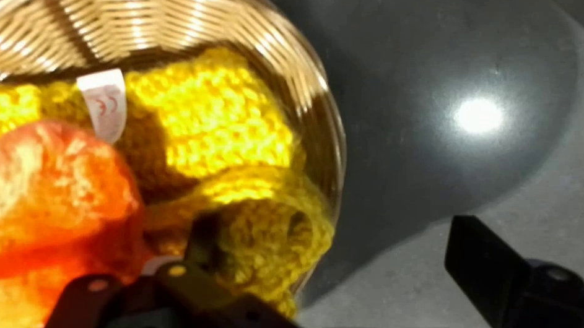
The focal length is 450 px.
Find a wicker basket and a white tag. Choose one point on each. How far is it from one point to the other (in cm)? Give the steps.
Wicker basket: at (131, 15), depth ≈ 18.1 cm
White tag: at (101, 85), depth ≈ 16.4 cm
Offset in the image plane ≈ 3.2 cm
Depth offset = 18.1 − 16.4 = 1.7 cm
Straight-line distance = √(offset in the image plane² + depth offset²) = √(3.2² + 1.7²) = 3.6 cm
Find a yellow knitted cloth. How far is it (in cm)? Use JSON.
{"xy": [209, 145], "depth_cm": 16.2}
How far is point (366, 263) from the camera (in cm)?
24.6
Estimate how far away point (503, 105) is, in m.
0.23
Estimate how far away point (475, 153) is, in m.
0.23
